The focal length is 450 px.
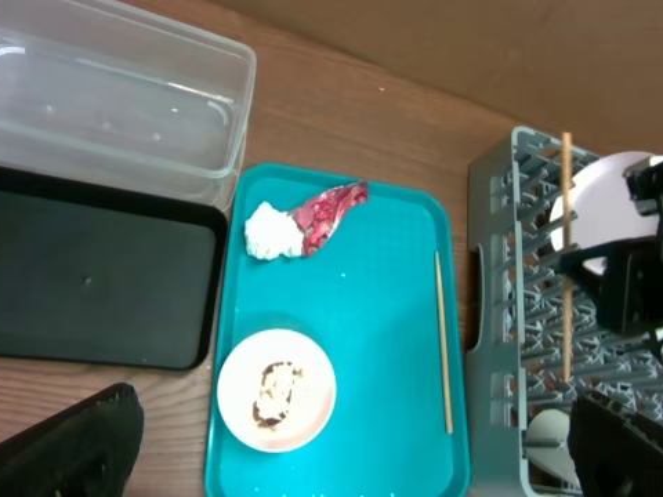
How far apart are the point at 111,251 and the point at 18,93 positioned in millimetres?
221

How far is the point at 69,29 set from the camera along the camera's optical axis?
1.763 feet

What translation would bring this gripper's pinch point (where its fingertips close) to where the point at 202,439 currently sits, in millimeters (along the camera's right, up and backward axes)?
(-136, -161, -367)

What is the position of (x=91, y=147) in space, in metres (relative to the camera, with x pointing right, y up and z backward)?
(-0.227, 0.096, -0.437)

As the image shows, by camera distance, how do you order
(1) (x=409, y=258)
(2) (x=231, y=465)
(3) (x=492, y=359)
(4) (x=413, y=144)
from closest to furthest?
(2) (x=231, y=465)
(3) (x=492, y=359)
(1) (x=409, y=258)
(4) (x=413, y=144)

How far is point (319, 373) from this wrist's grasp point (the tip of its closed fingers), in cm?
41.0

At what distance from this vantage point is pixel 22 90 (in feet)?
1.76

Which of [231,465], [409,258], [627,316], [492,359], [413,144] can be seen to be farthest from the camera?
[413,144]

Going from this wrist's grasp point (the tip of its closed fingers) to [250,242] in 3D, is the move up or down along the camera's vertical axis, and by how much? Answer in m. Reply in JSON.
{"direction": "up", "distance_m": 0.041}

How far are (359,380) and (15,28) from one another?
0.58m

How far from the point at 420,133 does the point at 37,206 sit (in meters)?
0.52

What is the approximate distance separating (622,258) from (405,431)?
325 mm

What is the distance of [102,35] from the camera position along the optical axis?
53.9 cm

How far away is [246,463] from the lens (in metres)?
0.47

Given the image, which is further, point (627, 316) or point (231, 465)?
point (231, 465)

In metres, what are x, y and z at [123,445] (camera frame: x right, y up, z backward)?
(-0.041, -0.039, -0.091)

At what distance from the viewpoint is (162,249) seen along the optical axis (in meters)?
0.52

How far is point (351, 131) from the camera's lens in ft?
2.20

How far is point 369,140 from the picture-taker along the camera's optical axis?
67.4cm

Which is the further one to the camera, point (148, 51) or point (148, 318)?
point (148, 51)

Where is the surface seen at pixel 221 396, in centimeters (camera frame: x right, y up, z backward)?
(-10.9, -14.8, -45.3)

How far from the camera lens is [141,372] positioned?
46.9 cm

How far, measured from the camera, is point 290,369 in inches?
19.28

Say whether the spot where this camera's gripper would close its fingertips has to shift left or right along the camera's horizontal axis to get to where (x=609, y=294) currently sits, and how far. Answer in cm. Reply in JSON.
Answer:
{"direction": "right", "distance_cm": 20.4}

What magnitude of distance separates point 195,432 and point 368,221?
1.091 feet

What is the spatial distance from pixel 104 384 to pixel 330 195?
1.069 feet

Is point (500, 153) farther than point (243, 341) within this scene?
Yes
